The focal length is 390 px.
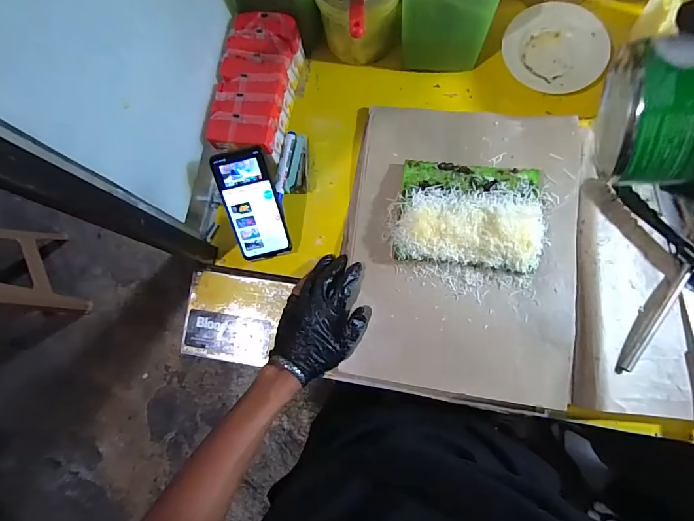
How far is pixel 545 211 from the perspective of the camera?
0.539m

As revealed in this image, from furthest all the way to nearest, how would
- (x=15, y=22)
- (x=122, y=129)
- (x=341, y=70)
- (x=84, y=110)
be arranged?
(x=341, y=70) → (x=122, y=129) → (x=84, y=110) → (x=15, y=22)

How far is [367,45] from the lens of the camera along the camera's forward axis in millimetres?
599

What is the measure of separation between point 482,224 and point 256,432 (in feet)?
1.246

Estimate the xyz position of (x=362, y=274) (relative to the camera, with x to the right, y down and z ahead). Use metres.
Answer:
(0.022, 0.019, 0.540)

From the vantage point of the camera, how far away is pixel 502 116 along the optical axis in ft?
1.890

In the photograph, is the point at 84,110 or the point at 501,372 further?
the point at 501,372

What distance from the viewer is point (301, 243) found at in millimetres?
580

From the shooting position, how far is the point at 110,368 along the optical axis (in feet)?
5.108

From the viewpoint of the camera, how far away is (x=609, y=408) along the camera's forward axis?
1.561ft

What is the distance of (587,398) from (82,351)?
1.686 meters

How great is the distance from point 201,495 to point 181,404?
4.429 ft

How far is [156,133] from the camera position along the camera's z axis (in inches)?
17.79

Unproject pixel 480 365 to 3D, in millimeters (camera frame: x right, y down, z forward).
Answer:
(177, 139, 515)

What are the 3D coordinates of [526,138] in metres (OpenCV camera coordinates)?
(0.263, -0.178, 0.568)

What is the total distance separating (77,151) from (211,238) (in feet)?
0.865

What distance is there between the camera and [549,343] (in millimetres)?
508

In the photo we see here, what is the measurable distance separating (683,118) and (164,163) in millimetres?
480

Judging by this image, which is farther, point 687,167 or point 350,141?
point 350,141

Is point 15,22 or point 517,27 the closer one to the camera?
point 15,22

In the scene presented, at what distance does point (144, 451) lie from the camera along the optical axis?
63.28 inches

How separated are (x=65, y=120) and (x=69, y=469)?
1.676 metres

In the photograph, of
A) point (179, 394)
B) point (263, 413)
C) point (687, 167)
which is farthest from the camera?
point (179, 394)
